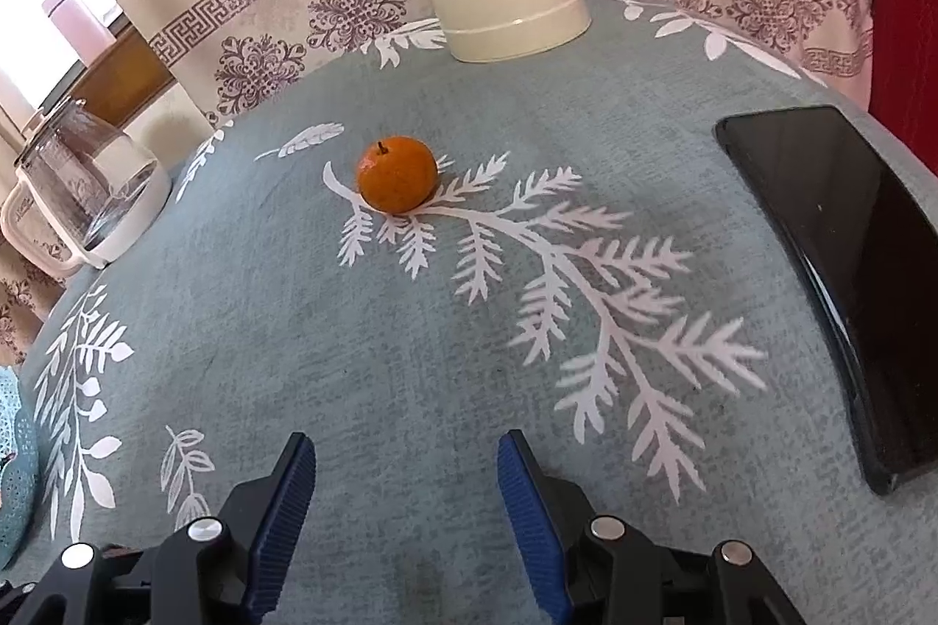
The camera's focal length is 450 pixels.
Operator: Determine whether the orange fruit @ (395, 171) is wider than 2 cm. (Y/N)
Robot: Y
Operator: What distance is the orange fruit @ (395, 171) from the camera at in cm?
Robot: Close to 20.4 cm.
